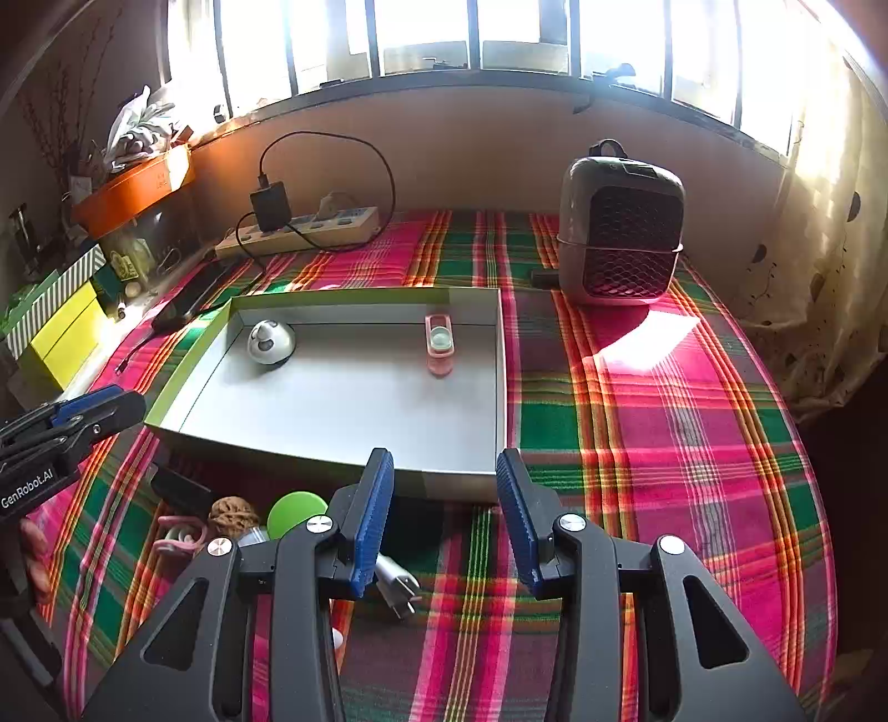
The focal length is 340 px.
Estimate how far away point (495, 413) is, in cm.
21.0
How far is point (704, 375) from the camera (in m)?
0.221
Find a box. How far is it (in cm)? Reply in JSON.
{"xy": [356, 387], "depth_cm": 23.1}
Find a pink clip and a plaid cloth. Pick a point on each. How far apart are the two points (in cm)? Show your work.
Pink clip: pixel (439, 334), depth ≈ 23.0 cm
Plaid cloth: pixel (661, 427), depth ≈ 19.3 cm
Offset across the image ≈ 16.2 cm
Depth offset = 23.0 - 19.3 = 3.7 cm
Distance = sqrt(offset across the image^2 + depth offset^2) = sqrt(16.2^2 + 3.7^2) = 16.6 cm
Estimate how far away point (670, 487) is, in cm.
16.2
